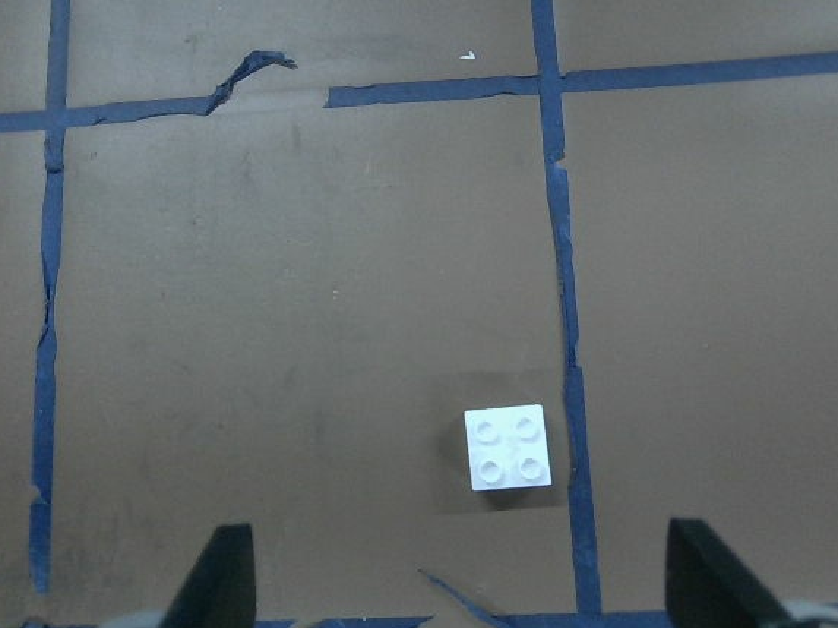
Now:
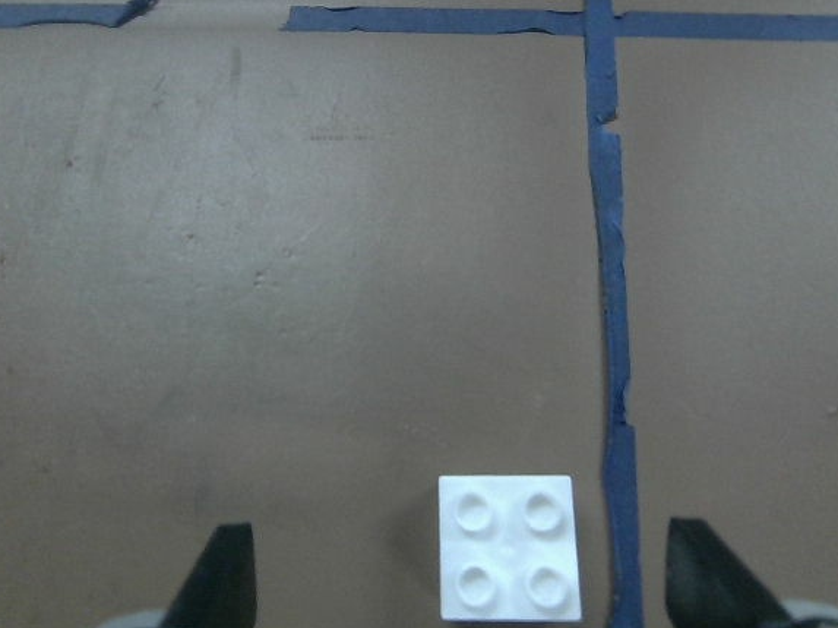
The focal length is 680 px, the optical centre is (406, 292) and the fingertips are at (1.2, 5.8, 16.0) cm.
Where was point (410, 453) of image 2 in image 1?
[444, 396]
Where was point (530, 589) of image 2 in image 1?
[521, 470]
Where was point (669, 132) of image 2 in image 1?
[600, 164]
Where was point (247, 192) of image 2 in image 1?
[318, 232]
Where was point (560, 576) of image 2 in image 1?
[538, 461]
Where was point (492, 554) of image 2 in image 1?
[498, 453]
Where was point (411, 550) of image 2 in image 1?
[450, 453]
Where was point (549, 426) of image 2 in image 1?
[528, 372]
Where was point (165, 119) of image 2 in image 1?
[255, 183]
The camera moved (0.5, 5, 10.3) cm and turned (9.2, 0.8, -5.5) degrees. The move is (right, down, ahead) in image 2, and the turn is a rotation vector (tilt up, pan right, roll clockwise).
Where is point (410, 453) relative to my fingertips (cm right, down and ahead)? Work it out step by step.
Match in image 1: (444, 396)
Lens distortion: small
With the camera's turn undone = (444, 396) rotated by (-9.2, -0.8, 5.5) degrees = (420, 514)
Disparity in y = 514 - 453 = 61 px
Pixels from centre = 514 - 292 = 222 px
Depth = (focal length × move down - pixels from centre × move ahead) / disparity = (680 × 5 - 222 × 10.3) / 61 = (3400 - 2286.6) / 61 = 1113.4 / 61 = 18.3 cm
Right of the camera = (x - centre x) × depth / focal length = (410 - 406) × 18.3 / 680 = 0.1 cm
Down from the camera = (y - centre y) × depth / focal length = (453 - 292) × 18.3 / 680 = 4.3 cm
From the fingertips = (right, down, depth) - fingertips = (0.1, 4.3, 18.3) - (1.2, 5.8, 16.0) = (-1.1, -1.5, 2.3) cm
Would closing now pinch that exact spot? no
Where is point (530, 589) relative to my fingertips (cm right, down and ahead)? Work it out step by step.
Match in image 1: (521, 470)
Lens distortion: small
With the camera's turn undone = (521, 470) rotated by (-9.2, -0.8, 5.5) degrees = (494, 603)
Disparity in x = 494 - 530 = -36 px
Pixels from centre = 494 - 406 = 88 px
Depth = (focal length × move right - pixels from centre × move ahead) / disparity = (680 × 0.5 - 88 × 10.3) / (-36) = (340 - 906.4) / (-36) = -566.4 / (-36) = 15.7 cm
Right of the camera = (x - centre x) × depth / focal length = (530 - 406) × 15.7 / 680 = 2.9 cm
Down from the camera = (y - centre y) × depth / focal length = (589 - 292) × 15.7 / 680 = 6.9 cm
From the fingertips = (right, down, depth) - fingertips = (2.9, 6.9, 15.7) - (1.2, 5.8, 16.0) = (1.7, 1.1, -0.3) cm
Would closing now pinch that exact spot? maybe
